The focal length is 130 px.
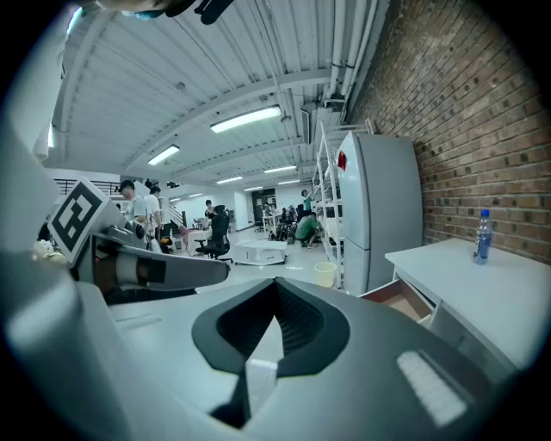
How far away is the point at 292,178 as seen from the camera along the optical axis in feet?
13.729

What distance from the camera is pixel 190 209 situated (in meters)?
4.035

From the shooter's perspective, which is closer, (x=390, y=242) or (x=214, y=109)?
(x=390, y=242)

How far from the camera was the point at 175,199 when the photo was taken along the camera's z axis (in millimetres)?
4007

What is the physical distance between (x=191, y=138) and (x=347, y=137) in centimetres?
309.9

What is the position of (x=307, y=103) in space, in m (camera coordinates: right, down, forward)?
(0.532, -1.860, 1.771)

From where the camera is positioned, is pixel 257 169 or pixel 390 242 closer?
pixel 390 242

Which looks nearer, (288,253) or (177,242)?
(288,253)

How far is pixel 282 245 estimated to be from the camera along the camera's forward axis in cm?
246.4

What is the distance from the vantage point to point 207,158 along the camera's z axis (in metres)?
3.595

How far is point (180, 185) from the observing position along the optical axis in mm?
3886

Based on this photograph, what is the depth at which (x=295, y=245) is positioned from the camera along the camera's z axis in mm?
3259

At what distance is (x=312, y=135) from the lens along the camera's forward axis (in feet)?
8.698

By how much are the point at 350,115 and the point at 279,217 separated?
3036 mm

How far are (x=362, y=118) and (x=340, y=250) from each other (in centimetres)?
181.2

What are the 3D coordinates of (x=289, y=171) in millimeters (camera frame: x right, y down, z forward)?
(448, -1408, 4152)

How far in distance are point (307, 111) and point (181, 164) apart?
390.7 cm

